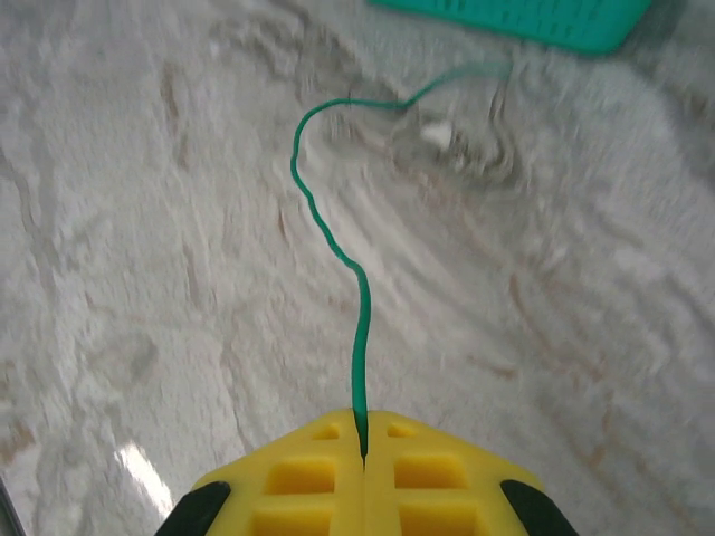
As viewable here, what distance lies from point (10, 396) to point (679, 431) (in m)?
0.313

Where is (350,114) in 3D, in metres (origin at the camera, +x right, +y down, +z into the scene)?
(-0.006, -0.102, 0.289)

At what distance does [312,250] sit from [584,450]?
159 millimetres

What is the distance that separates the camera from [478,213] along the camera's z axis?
0.240 metres

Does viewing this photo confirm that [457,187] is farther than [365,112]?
No

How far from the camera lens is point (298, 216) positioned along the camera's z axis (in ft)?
0.833

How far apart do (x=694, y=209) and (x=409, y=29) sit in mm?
225

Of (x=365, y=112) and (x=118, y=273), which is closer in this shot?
(x=118, y=273)

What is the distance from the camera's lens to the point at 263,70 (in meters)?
0.322

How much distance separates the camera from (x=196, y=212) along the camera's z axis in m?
0.265

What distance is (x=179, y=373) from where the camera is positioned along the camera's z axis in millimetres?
216

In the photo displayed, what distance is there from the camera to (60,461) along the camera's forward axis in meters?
0.202

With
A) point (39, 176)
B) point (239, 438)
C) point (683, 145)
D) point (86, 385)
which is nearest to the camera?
point (239, 438)

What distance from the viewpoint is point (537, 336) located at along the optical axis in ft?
0.667

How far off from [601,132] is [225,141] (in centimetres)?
23.6

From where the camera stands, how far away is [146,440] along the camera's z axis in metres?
0.202

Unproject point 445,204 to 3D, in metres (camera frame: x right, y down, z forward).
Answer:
(0.048, -0.036, 0.245)

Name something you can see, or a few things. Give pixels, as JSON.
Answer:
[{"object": "green cable", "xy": [325, 229]}]
